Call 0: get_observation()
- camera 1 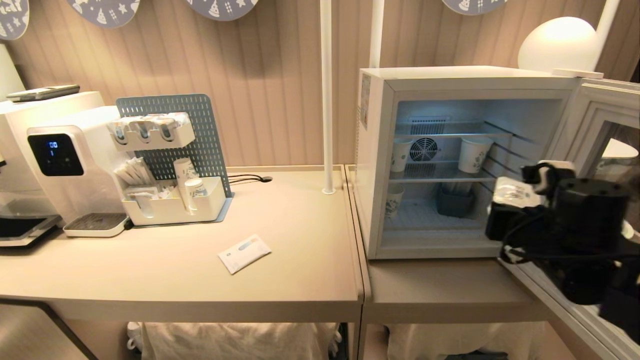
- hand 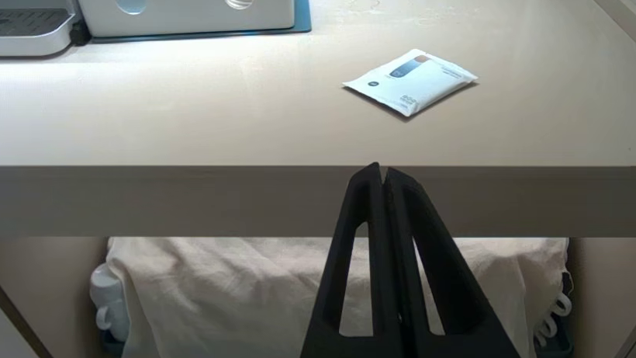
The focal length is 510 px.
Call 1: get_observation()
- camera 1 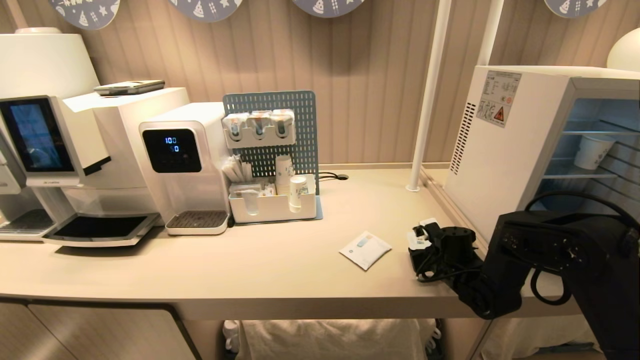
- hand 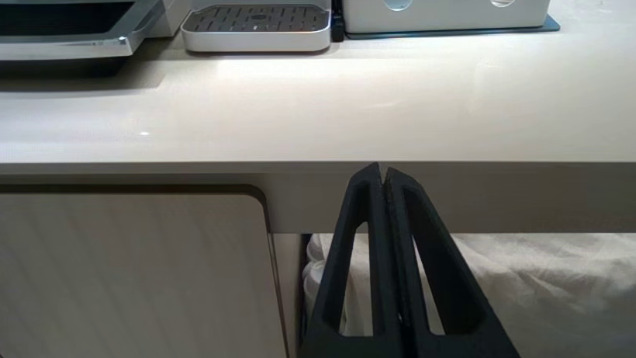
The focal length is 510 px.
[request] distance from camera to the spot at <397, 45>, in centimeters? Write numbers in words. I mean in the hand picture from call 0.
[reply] Sixty-six centimetres.
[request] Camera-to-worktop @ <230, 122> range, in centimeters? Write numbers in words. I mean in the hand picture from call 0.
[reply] Fifty-three centimetres.
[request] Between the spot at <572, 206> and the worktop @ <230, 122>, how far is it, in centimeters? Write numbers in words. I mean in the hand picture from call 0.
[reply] Thirty-five centimetres.
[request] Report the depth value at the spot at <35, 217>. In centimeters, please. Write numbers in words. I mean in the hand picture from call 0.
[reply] Fifty-three centimetres.
